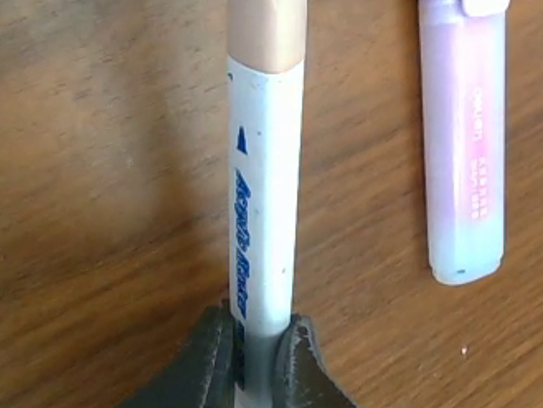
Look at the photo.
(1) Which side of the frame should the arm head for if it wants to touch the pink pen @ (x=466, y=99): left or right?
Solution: right
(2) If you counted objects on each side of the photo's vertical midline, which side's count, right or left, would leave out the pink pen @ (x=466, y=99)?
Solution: left
